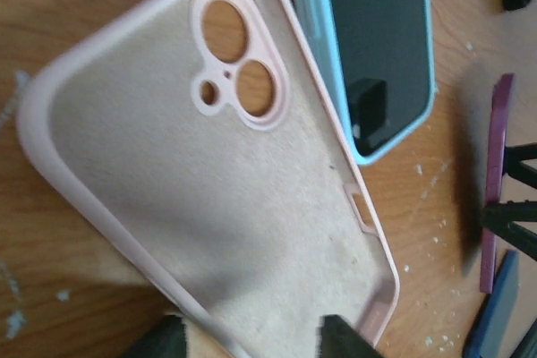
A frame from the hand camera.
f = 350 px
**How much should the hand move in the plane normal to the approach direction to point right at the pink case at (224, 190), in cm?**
Left 0.8cm, up 3.3cm.

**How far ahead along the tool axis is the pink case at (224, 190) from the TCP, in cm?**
Around 2.3cm.

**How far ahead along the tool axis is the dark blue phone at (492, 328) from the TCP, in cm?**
Around 17.0cm.

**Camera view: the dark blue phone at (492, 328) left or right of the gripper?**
Right.

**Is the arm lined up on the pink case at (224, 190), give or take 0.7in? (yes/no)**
No.

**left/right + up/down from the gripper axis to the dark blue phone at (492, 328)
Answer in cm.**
Right 21.9cm, down 15.9cm.

